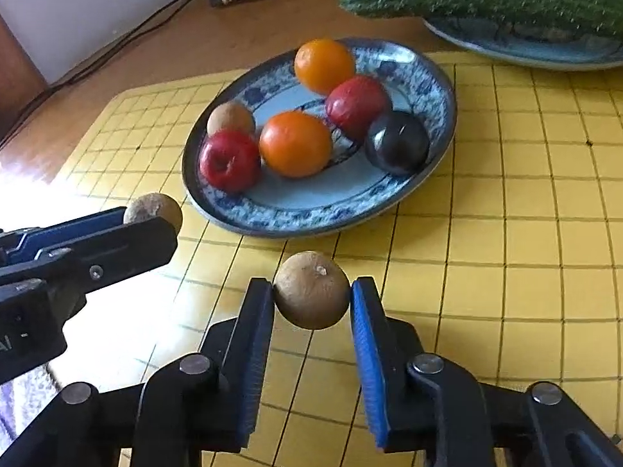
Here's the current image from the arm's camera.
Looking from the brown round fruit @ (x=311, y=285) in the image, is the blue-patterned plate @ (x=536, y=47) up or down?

Up.

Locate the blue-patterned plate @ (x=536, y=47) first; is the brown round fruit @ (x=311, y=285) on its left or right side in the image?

Left.

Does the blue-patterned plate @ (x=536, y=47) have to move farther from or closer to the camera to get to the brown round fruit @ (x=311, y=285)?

Closer.

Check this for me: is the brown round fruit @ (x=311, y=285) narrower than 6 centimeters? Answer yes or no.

Yes.

